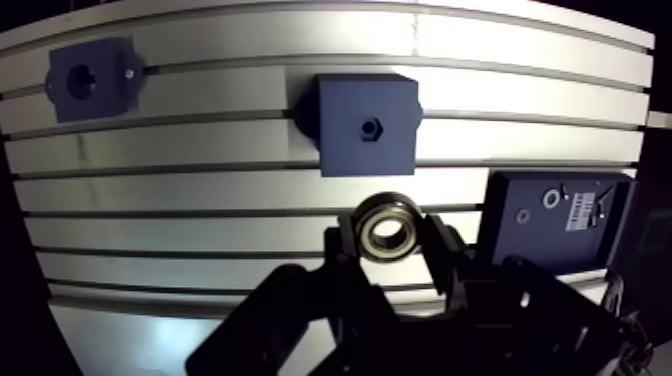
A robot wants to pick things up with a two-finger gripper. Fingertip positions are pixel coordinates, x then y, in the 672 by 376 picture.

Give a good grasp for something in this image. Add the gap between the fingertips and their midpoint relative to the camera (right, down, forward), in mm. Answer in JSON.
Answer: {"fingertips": [[96, 33], [104, 122]], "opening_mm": 90, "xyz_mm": [-217, -111, 318]}

